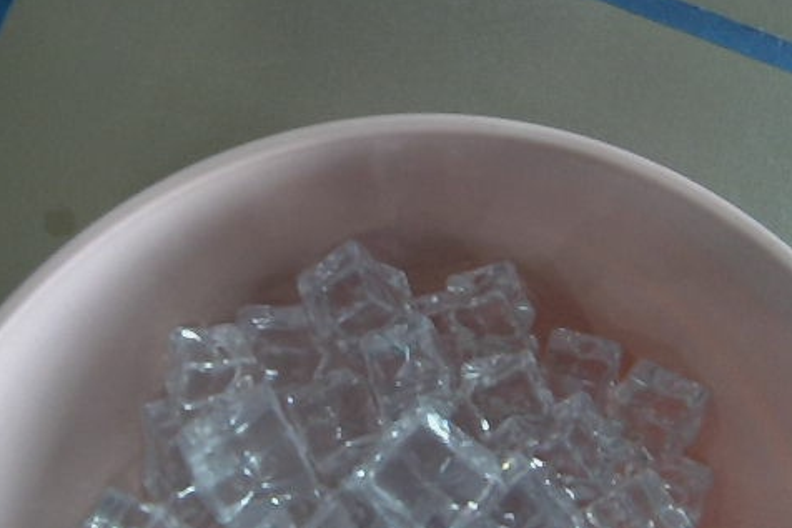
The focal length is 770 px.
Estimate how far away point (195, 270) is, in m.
0.177
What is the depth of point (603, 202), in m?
0.160
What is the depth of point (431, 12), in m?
0.252
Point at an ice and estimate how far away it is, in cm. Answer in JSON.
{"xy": [658, 403], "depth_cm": 19.4}
